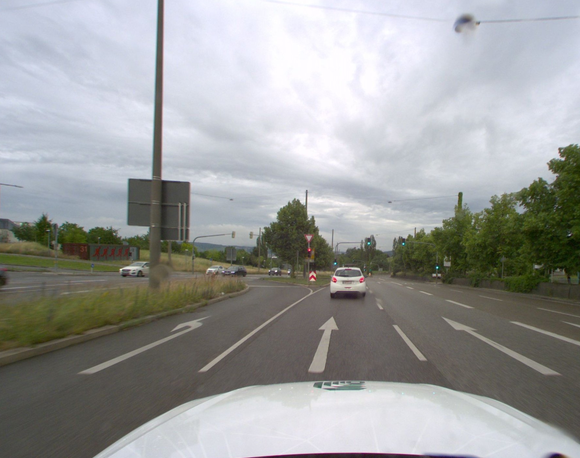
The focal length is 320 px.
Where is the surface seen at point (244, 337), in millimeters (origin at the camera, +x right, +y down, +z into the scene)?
(-908, 2256, 6601)

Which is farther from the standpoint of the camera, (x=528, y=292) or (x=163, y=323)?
(x=528, y=292)

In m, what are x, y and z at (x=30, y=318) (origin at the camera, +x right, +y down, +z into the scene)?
(-5.18, 1.84, 7.08)

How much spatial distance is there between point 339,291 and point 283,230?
2535 centimetres

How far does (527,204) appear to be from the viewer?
18.2 m

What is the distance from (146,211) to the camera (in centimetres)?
1333

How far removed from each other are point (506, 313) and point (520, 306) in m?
3.10

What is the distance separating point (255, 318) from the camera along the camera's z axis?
9.05 meters

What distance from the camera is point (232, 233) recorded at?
5008 cm

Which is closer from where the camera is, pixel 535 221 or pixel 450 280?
pixel 535 221

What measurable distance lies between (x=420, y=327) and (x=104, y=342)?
22.5 ft

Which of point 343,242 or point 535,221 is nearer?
point 535,221

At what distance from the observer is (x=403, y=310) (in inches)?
401

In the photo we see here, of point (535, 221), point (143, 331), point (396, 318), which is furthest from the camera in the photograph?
point (535, 221)

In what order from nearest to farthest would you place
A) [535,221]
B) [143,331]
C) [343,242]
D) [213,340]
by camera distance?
[213,340]
[143,331]
[535,221]
[343,242]

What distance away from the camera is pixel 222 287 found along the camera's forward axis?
15.5 m

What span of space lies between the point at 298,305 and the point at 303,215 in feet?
88.6

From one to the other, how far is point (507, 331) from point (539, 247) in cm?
1482

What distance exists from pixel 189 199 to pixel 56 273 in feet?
93.1

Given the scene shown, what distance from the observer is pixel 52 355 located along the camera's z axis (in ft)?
20.0

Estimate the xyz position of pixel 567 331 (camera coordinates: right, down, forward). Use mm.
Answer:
(6510, 2341, 6333)

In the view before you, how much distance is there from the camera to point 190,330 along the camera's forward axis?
7765 millimetres

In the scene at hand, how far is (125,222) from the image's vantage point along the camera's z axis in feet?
43.2
